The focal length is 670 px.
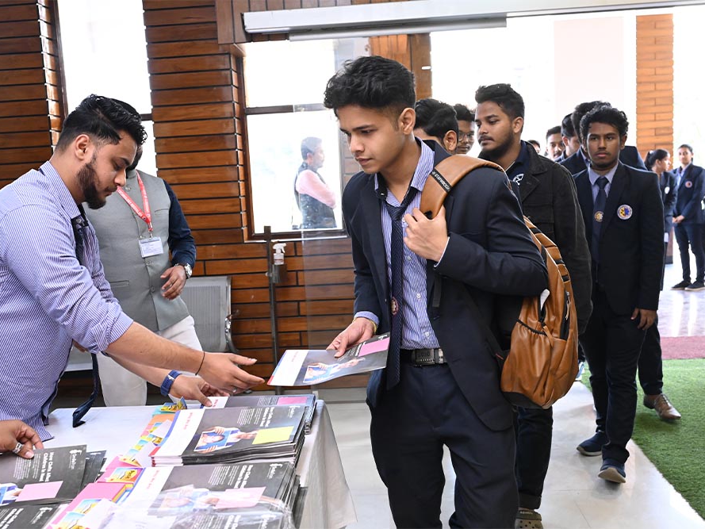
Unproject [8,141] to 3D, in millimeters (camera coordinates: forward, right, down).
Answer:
(4758, -2459, -878)

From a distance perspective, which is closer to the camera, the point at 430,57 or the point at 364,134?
the point at 364,134

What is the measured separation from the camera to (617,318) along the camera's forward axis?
3.19 m

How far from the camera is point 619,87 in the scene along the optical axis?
34.6 ft

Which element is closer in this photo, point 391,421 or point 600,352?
point 391,421

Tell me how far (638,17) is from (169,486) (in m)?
11.2

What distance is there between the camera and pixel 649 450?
352 centimetres

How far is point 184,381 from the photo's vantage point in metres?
1.91

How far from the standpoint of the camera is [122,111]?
1.85 metres

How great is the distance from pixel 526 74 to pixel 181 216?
9.05 meters

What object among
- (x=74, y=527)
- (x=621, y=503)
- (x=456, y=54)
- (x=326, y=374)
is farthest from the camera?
(x=456, y=54)

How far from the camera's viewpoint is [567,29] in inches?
414

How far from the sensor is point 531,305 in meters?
1.69

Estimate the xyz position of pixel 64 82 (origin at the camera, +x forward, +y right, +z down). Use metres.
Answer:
(4.86, -2.10, -1.33)

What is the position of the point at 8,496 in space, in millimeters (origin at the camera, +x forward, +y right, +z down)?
(1437, -743, 500)

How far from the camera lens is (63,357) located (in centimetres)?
179

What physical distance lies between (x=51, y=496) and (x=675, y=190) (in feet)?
30.4

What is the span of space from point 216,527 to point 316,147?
3492 millimetres

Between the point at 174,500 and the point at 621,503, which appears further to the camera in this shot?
the point at 621,503

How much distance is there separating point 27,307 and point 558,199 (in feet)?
6.42

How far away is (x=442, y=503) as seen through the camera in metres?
3.12

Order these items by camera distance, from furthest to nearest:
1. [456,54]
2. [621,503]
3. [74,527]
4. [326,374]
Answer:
[456,54], [621,503], [326,374], [74,527]

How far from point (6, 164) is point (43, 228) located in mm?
3691
